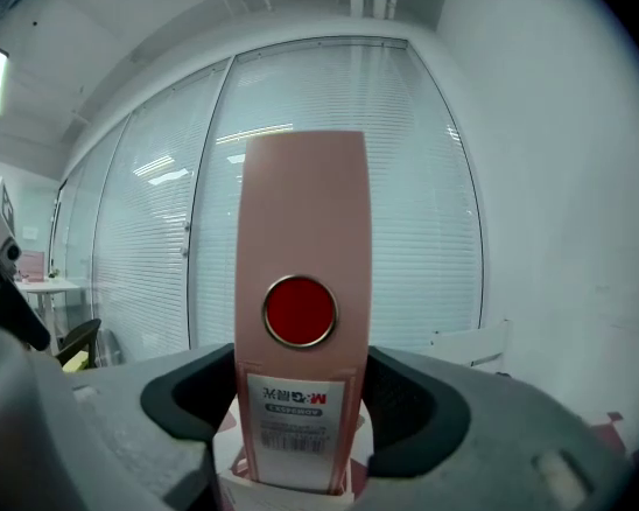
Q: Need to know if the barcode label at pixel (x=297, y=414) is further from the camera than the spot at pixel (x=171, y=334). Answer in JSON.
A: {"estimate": false}
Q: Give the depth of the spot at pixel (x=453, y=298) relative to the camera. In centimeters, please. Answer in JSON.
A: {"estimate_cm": 50.1}
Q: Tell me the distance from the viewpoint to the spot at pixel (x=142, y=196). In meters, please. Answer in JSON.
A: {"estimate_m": 0.651}
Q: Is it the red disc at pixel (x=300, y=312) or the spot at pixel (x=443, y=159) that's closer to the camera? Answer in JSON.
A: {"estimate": "red disc at pixel (x=300, y=312)"}
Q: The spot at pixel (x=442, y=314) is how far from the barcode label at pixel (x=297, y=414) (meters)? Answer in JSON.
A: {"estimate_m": 0.611}
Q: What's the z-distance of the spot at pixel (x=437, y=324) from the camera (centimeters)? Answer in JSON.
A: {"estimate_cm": 49.6}
